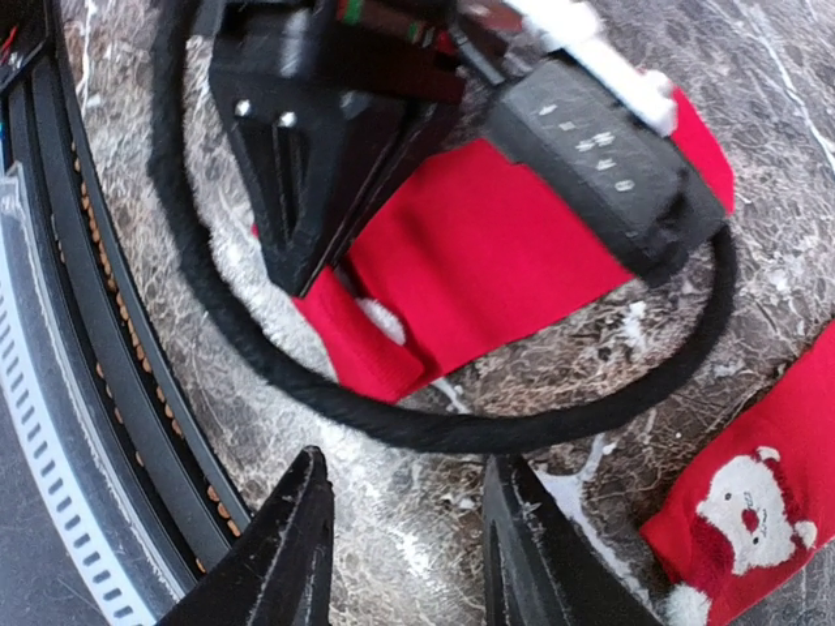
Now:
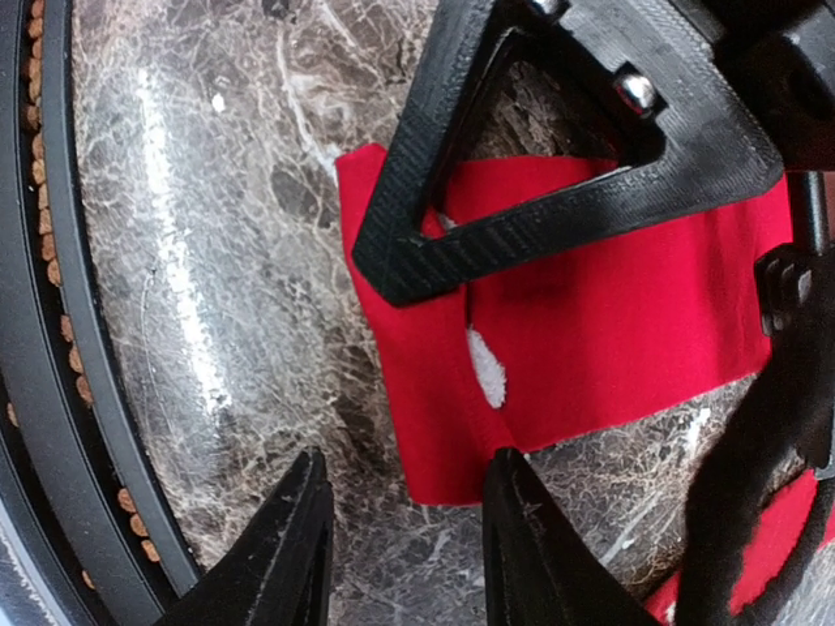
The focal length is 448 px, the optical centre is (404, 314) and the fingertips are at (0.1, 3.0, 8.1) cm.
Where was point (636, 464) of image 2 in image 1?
[574, 372]
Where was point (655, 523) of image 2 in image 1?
[633, 423]
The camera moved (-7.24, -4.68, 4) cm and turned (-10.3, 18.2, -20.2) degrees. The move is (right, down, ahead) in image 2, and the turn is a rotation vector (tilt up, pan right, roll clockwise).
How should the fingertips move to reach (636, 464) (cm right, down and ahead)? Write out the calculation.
Match in image 1: (574, 372)
Lens distortion: too large to triangulate
Depth by eye ≈ 13.1 cm
Right of the camera ≈ 7.8 cm
Down from the camera ≈ 5.1 cm
Offset = (right, down, depth) - fingertips = (7.8, 5.1, 13.1) - (0.1, 3.0, 8.1) = (7.7, 2.1, 5.0) cm
If I closed now, would that point be between the fingertips? no
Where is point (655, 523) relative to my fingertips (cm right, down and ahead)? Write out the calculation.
Match in image 1: (633, 423)
Lens distortion: too large to triangulate
Depth by eye ≈ 13.6 cm
Right of the camera ≈ 9.3 cm
Down from the camera ≈ 7.8 cm
Offset = (right, down, depth) - fingertips = (9.3, 7.8, 13.6) - (0.1, 3.0, 8.1) = (9.2, 4.8, 5.5) cm
If I closed now, would that point be between the fingertips? no
